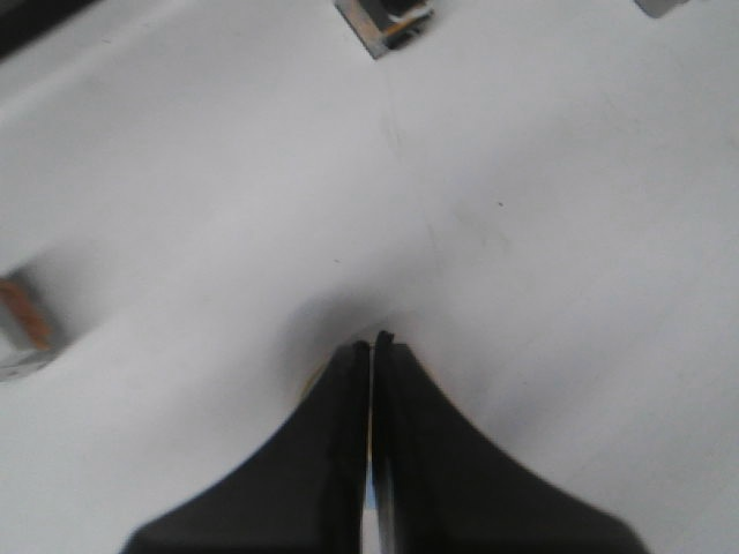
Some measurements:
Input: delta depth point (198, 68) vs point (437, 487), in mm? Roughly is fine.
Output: 184 mm
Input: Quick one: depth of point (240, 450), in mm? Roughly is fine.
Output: 229 mm
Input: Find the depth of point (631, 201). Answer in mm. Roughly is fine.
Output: 268 mm
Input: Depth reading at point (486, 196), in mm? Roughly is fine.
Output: 259 mm
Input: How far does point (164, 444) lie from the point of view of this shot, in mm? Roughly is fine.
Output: 226 mm
